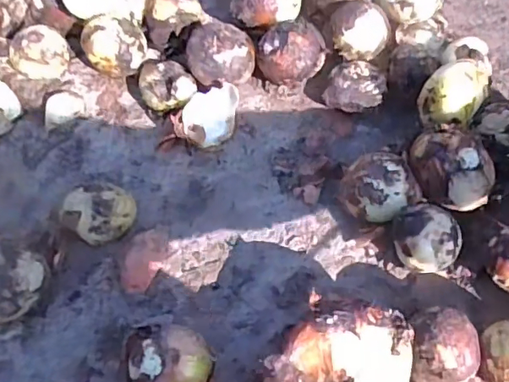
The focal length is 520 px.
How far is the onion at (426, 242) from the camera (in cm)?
44.7
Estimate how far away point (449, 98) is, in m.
0.47
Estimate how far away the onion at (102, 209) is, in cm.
47.5
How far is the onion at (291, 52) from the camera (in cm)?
55.1
